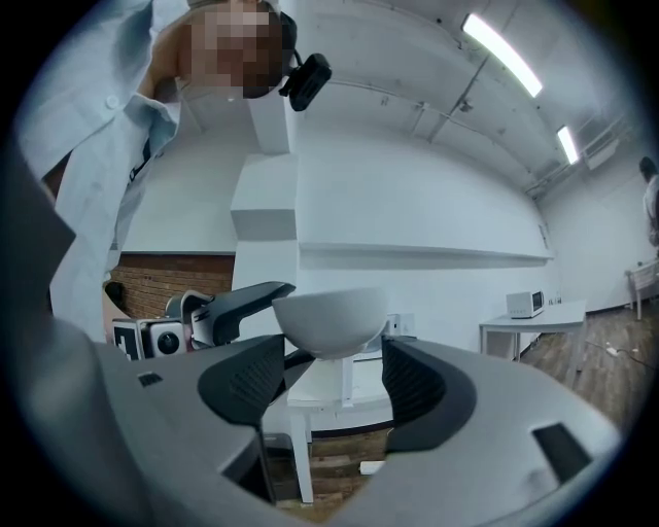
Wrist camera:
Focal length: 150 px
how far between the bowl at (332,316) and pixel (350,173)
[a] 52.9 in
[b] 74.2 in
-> a
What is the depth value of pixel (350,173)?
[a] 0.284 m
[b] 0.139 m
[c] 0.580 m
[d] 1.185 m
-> d
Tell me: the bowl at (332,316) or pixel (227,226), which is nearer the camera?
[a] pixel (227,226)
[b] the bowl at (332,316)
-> b
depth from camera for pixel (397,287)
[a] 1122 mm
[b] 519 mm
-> a
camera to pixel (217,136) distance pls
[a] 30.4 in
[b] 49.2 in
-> b
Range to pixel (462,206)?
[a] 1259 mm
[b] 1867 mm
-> a
